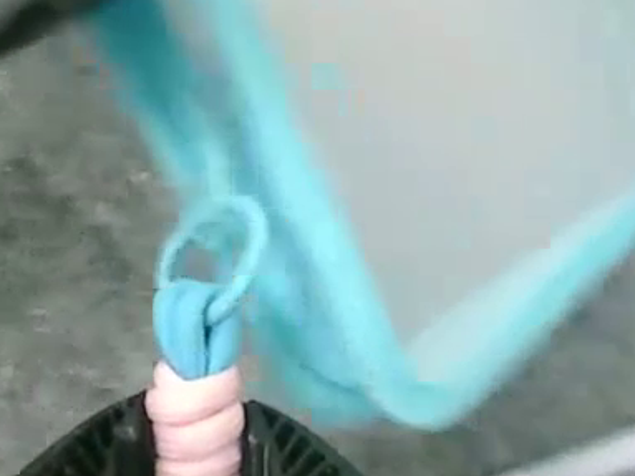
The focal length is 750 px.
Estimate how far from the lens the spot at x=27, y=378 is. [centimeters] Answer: roughly 21.7 centimeters
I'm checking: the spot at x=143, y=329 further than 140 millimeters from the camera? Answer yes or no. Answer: yes
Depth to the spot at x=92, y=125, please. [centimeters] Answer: roughly 23.8 centimeters
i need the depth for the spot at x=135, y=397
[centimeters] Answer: roughly 12.6 centimeters
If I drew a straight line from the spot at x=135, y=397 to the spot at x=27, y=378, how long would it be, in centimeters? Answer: roughly 10.8 centimeters
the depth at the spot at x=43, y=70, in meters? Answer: roughly 0.237 meters
